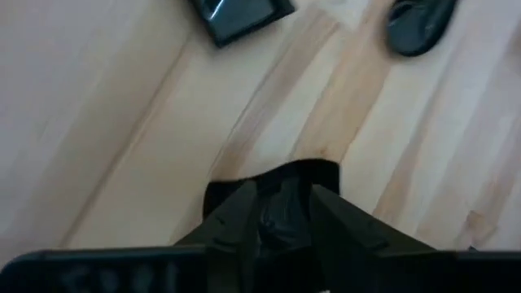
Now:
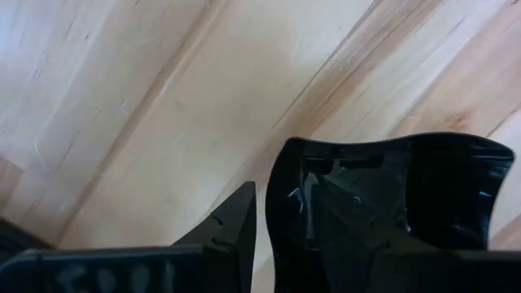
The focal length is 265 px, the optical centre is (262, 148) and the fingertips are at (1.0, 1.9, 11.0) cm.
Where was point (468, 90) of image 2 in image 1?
[322, 134]
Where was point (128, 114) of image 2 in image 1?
[96, 181]
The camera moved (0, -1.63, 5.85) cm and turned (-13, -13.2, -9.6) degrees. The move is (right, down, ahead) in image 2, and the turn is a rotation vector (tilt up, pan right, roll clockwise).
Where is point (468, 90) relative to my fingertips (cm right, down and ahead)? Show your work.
In image 1: (322, 134)
Lens distortion: small
Corrected for the turn = (322, 134) rotated by (13, 13.2, 9.6) degrees = (402, 85)
Shift in x = 402 − 468 = -66 px
Pixels from centre = 402 − 262 = 140 px
Depth = (focal length × move right − pixels from centre × move ahead) ÷ shift = (265 × 0 − 140 × 5.85) ÷ (-66) = (0 − 819) ÷ (-66) = -819 ÷ (-66) = 12.4 cm
Right of the camera ≈ 9.8 cm
Down from the camera ≈ -2.8 cm
Offset = (right, down, depth) − fingertips = (9.8, -2.8, 12.4) − (1.0, 1.9, 11.0) = (8.8, -4.7, 1.4) cm
If I closed now, would that point be between the fingertips? no
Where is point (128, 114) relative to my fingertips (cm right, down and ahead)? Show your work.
In image 1: (96, 181)
Lens distortion: small
Corrected for the turn = (96, 181) rotated by (13, 13.2, 9.6) degrees = (172, 100)
Shift in x = 172 − 128 = 44 px
Pixels from centre = 172 − 262 = -90 px
Depth = (focal length × move right − pixels from centre × move ahead) ÷ shift = (265 × 0 − (-90) × 5.85) ÷ 44 = (0 − (-526.5)) ÷ 44 = 526.5 ÷ 44 = 12.0 cm
Right of the camera = (x − centre x) × depth ÷ focal length = (128 − 262) × 12.0 ÷ 265 = -6.1 cm
Down from the camera = (y − centre y) × depth ÷ focal length = (114 − 148) × 12.0 ÷ 265 = -1.5 cm
Offset = (right, down, depth) − fingertips = (-6.1, -1.5, 12.0) − (1.0, 1.9, 11.0) = (-7.1, -3.4, 1.0) cm
If I closed now, would that point be between the fingertips? no
